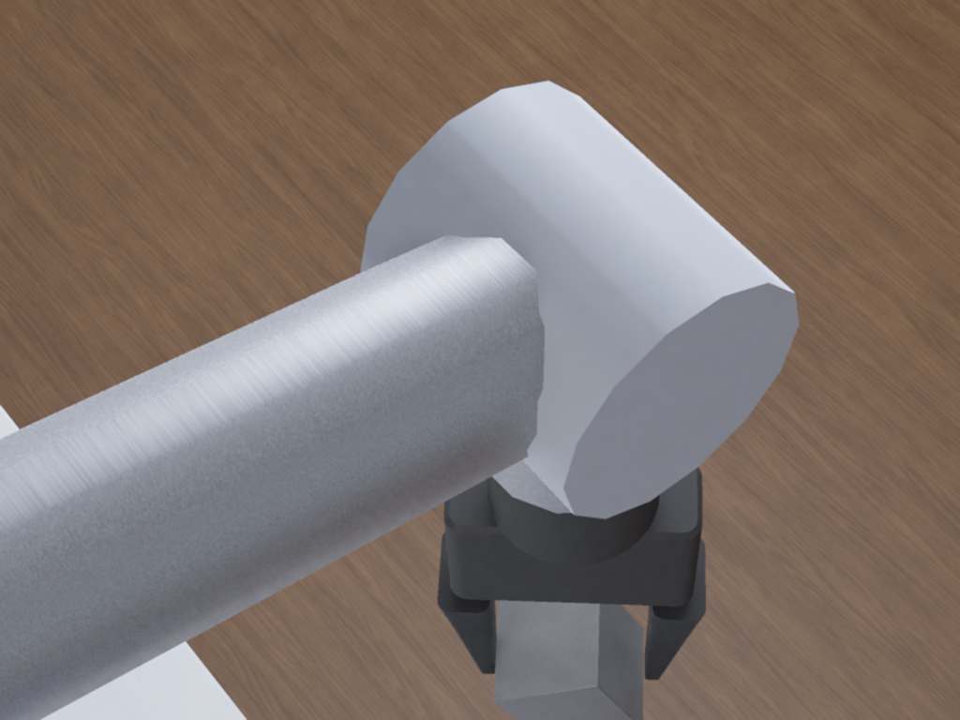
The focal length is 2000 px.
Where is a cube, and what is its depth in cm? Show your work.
Position in the image: (568, 661)
Edge pixels: (496, 659), (643, 664)
Span in the image = √((643 − 496)² + (664 − 659)²) = 147 px
Actual span ≈ 6.2 cm
Depth = focal length × actual span ÷ span in the image = 2000 × 6.2 ÷ 147 = 84.4 cm
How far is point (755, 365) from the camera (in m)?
0.583
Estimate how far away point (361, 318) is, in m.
0.530
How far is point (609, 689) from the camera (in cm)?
78.0
